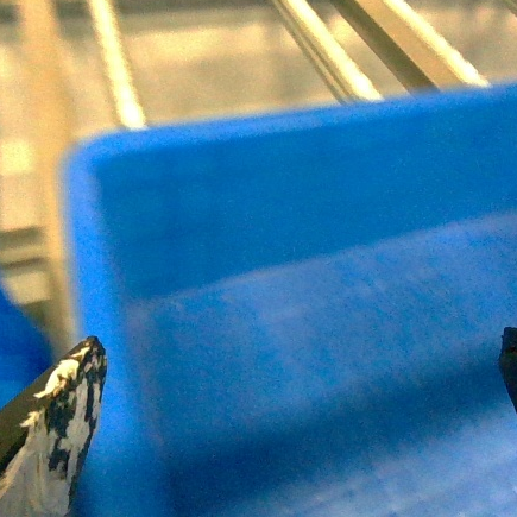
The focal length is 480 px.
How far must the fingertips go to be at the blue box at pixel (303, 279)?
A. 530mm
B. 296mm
B
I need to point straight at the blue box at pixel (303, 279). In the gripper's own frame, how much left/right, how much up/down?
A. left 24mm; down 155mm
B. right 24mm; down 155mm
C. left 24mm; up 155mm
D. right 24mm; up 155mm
B
